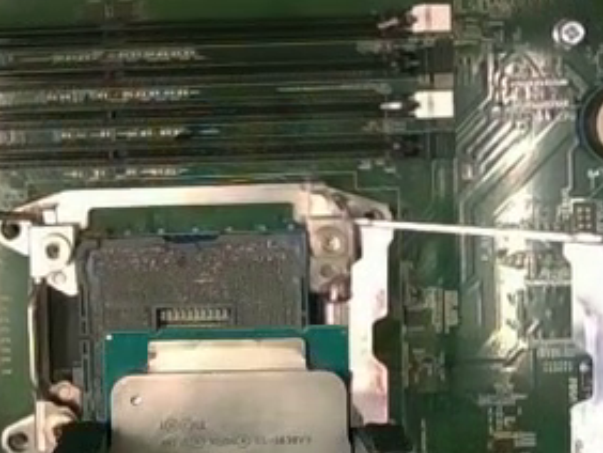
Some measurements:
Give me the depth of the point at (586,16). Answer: 22.6 centimeters
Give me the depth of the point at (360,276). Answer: 21.8 centimeters
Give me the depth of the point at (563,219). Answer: 23.2 centimeters
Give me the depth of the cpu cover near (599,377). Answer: 18.7 centimeters
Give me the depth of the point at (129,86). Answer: 21.3 centimeters
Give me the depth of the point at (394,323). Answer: 23.0 centimeters
